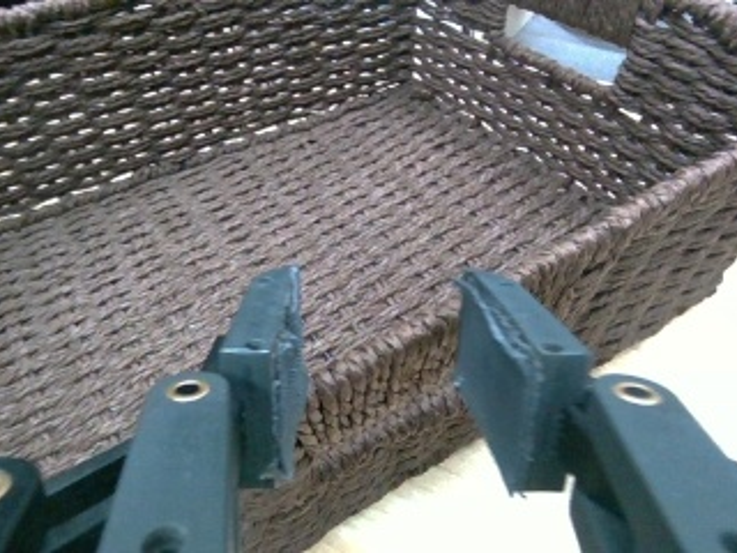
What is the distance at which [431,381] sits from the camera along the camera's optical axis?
6.08 inches

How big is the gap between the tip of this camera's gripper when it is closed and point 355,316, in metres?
0.142

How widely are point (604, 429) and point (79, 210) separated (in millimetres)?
320

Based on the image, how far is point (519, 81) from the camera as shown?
0.330 m

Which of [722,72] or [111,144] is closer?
[722,72]

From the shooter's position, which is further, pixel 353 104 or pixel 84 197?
pixel 353 104

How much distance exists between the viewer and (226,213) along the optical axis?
29.7cm

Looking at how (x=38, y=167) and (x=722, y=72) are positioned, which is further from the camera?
(x=38, y=167)

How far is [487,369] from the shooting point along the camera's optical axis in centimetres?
8.8

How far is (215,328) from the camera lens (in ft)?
0.803

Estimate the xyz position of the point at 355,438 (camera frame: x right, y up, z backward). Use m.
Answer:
(-0.004, -0.049, -0.151)

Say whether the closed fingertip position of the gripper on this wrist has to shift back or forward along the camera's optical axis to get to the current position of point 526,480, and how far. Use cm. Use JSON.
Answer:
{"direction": "back", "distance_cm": 3.5}

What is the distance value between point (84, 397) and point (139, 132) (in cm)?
17.2

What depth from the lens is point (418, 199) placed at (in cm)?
31.3

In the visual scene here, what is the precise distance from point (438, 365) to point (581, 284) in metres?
0.058

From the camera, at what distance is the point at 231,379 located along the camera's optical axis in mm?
73

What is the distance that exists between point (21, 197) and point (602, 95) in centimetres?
34.8

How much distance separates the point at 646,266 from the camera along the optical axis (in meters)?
0.190

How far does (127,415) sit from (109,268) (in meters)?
0.093

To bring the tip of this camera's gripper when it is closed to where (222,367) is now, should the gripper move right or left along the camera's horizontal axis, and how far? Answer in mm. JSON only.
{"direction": "left", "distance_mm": 23}

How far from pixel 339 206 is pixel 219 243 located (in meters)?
0.075

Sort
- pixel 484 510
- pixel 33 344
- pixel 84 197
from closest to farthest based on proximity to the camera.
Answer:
pixel 484 510, pixel 33 344, pixel 84 197

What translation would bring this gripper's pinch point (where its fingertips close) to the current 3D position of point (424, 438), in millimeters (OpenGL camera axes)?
(18, -52, -70)

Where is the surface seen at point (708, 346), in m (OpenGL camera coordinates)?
(0.163, -0.034, -0.250)

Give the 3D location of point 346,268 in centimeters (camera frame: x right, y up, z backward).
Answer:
(-1.2, 0.4, -27.4)

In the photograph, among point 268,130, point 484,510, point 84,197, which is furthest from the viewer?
point 268,130

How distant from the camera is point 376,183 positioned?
0.321 metres
